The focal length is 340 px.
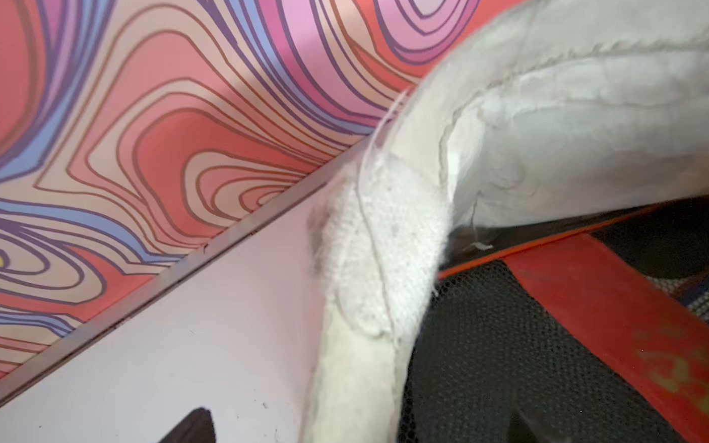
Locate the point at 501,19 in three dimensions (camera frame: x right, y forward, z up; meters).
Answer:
(0.049, 0.114, 0.062)

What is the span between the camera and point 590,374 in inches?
6.25

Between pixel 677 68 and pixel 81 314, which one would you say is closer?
pixel 677 68

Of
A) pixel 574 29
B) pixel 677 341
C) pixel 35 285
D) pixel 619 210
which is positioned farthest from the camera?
pixel 35 285

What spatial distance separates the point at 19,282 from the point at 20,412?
0.476 feet

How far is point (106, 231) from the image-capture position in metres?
0.339

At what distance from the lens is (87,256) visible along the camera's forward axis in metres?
0.345

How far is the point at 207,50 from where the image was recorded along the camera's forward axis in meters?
0.285

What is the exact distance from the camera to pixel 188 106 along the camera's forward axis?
30.6cm

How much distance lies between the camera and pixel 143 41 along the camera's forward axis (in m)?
0.254

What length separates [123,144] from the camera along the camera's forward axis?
29.4cm

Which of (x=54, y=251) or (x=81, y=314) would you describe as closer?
(x=54, y=251)

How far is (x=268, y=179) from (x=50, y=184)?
20.3 cm

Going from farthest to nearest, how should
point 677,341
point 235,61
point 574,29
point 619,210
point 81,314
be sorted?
1. point 81,314
2. point 235,61
3. point 619,210
4. point 677,341
5. point 574,29

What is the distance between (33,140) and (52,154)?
0.016 m

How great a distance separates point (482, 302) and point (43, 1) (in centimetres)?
30.4

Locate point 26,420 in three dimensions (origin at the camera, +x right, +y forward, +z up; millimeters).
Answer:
(-345, 349, -197)

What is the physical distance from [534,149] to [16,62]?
0.309m

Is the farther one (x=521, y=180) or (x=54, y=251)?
(x=54, y=251)

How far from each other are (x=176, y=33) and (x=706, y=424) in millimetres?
384

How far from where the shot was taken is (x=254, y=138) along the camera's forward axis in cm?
37.1

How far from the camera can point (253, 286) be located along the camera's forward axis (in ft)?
1.268

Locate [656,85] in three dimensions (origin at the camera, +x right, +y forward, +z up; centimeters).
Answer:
(12.0, 13.5, 5.0)
